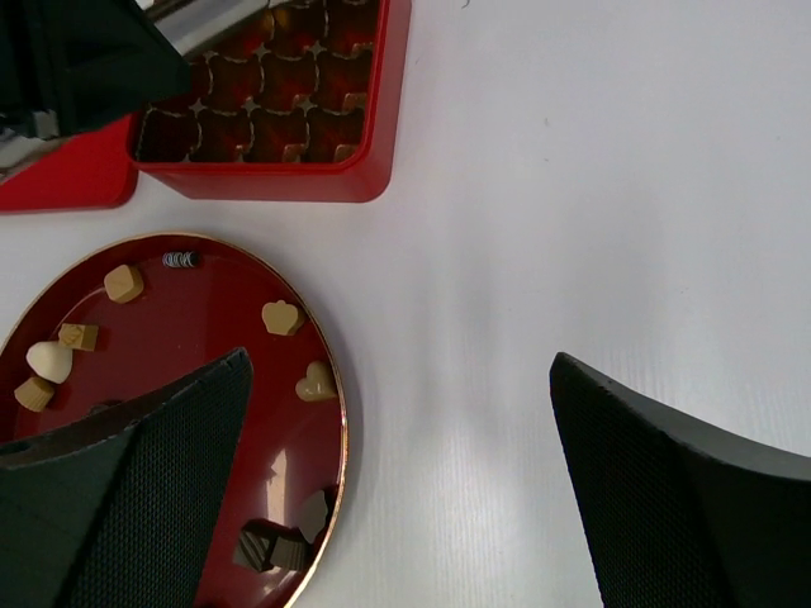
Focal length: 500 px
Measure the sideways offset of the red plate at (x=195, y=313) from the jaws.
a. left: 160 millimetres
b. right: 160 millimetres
a.
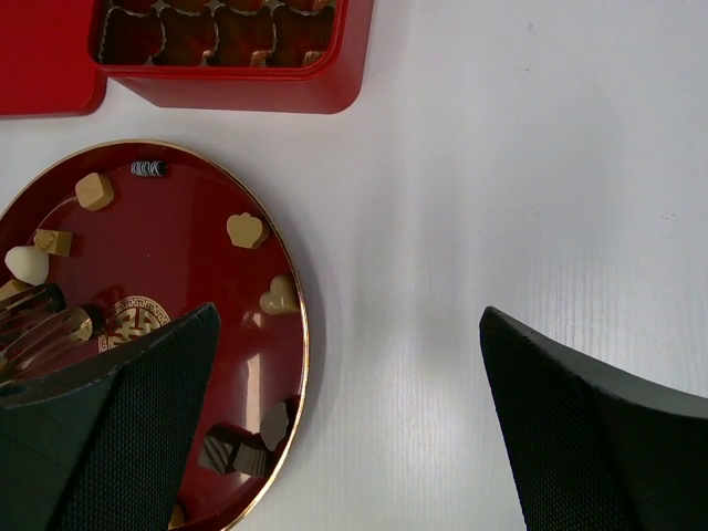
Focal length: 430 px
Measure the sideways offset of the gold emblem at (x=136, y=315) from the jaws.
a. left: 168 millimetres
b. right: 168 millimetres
a.
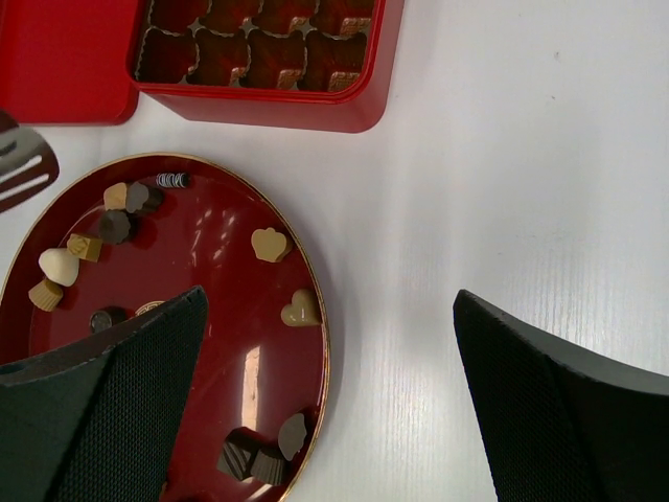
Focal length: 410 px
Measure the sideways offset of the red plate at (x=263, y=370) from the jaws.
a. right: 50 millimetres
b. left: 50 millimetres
b.
